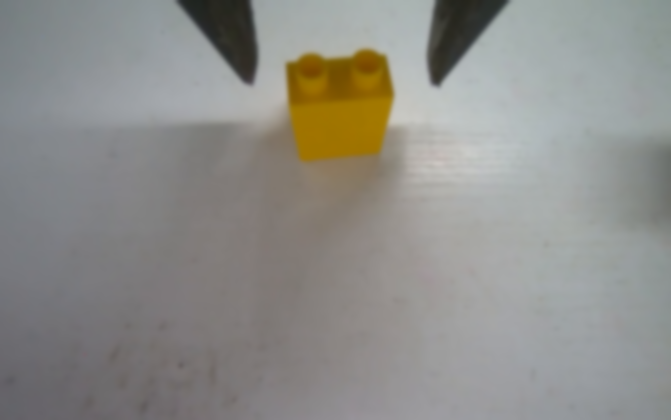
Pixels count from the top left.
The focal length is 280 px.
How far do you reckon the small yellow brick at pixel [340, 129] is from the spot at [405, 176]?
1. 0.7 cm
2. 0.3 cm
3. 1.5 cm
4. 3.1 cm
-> 4.
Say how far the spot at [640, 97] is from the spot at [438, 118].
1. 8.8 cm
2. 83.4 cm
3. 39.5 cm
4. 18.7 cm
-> 1.
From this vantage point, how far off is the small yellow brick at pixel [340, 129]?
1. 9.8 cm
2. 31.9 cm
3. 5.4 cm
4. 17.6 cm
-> 1.
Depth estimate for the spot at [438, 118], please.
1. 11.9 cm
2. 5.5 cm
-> 1.
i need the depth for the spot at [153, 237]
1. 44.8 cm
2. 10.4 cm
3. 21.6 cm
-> 2.
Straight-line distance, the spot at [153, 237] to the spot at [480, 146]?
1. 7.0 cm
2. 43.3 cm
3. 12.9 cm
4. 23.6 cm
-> 3.
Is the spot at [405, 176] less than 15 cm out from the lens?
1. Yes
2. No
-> 1.
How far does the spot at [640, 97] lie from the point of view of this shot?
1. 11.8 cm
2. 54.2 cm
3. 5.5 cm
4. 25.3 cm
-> 1.
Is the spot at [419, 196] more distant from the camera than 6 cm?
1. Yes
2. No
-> 1.
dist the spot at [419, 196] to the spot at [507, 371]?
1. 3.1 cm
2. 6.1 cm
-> 2.
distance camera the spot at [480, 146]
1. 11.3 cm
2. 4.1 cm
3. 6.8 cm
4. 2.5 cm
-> 1.
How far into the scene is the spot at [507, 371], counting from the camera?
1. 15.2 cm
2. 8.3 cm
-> 2.
